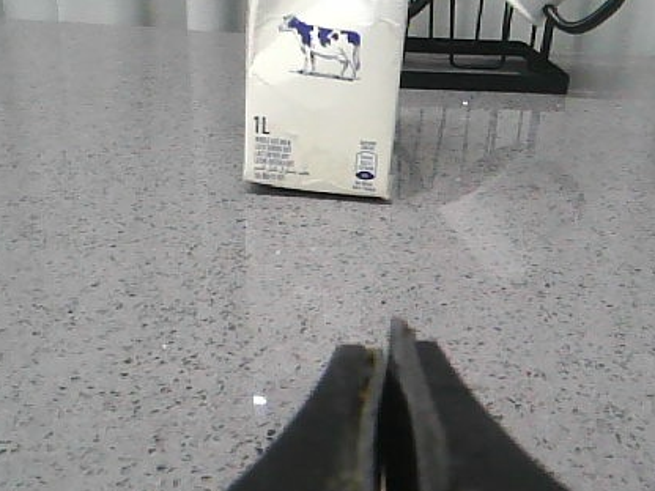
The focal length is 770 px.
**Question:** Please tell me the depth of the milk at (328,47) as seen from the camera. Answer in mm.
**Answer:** 353 millimetres.

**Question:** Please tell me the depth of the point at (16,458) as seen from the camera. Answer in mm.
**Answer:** 221 millimetres.

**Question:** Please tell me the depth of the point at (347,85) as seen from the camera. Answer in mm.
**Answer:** 359 millimetres.

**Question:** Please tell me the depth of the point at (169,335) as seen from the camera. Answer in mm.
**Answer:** 276 millimetres.

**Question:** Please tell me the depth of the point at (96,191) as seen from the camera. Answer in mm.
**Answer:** 389 millimetres.

